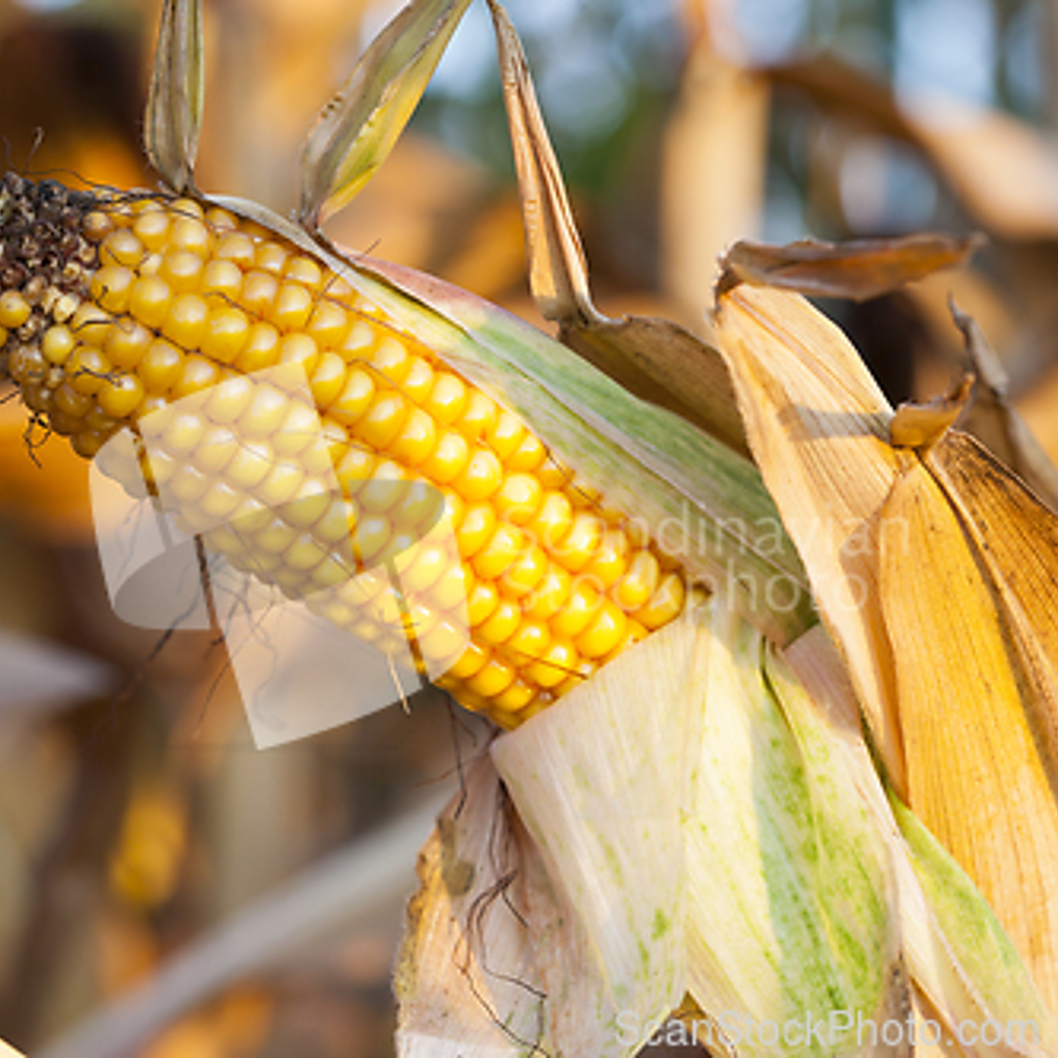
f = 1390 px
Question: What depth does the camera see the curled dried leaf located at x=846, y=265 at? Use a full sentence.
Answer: The z-distance from the camera to the curled dried leaf located at x=846, y=265 is 20.1 cm.

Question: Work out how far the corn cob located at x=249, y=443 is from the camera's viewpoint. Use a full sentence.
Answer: The distance from the camera to the corn cob located at x=249, y=443 is 21.4 cm.

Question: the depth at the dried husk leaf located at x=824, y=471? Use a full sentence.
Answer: The dried husk leaf located at x=824, y=471 appears at a camera distance of 22.5 cm.

